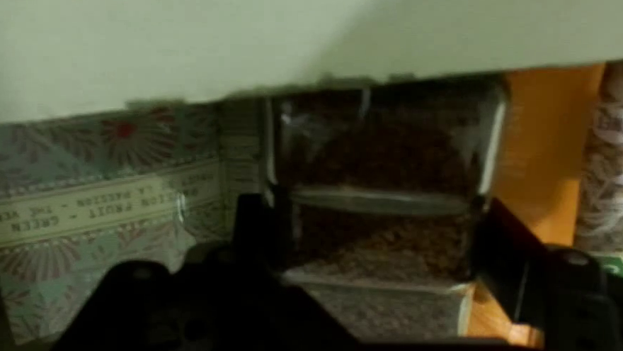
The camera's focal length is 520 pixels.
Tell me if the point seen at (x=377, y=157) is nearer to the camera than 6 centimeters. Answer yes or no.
no

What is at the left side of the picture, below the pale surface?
It is a box with a floral pattern and a printed cream band.

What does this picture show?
A dark gripper reaches around a clear container of brown granules, with a patterned box on one side and an orange item on the other, below a pale surface.

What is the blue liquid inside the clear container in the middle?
It's not blue liquid; the contents are brown granules.

